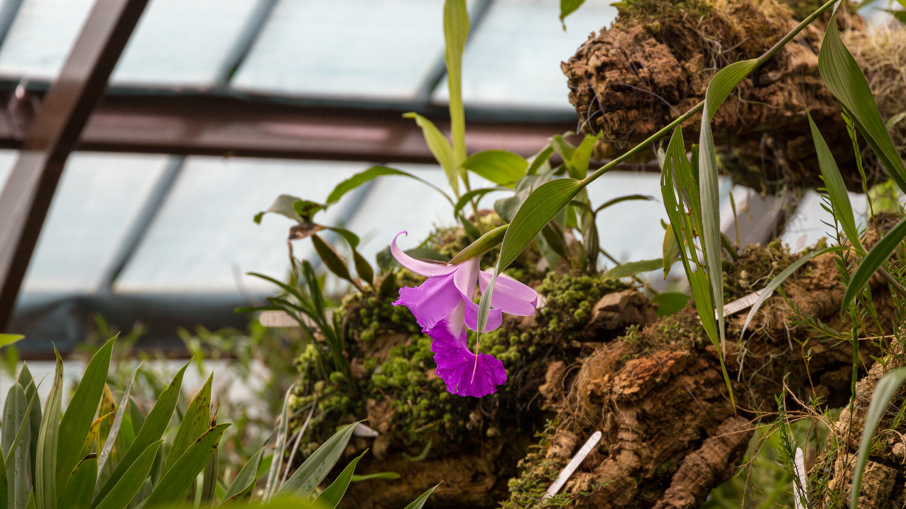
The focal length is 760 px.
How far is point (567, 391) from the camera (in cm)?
71.8
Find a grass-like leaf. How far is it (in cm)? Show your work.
Position in the image: (81, 413)
Endpoints: (58, 495), (114, 337)
Apparent size = sqrt((114 - 58)^2 + (495 - 337)^2) = 168 px
Real size: about 13.0 cm
Depth = focal length * real size / apparent size = 760 * 13.0 / 168 = 58.8 cm
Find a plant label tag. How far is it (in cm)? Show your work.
Position in the image: (573, 465)
Endpoints: (544, 499), (600, 432)
Apparent size = sqrt((600 - 544)^2 + (499 - 432)^2) = 87 px
Real size: about 7.3 cm
Depth = focal length * real size / apparent size = 760 * 7.3 / 87 = 63.8 cm
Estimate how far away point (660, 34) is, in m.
0.745
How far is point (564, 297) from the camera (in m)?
0.753
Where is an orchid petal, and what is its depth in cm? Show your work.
Position in the image: (464, 363)
Endpoints: (431, 330), (493, 392)
Apparent size = sqrt((493 - 431)^2 + (392 - 330)^2) = 88 px
Real size: about 6.3 cm
Depth = focal length * real size / apparent size = 760 * 6.3 / 88 = 54.4 cm
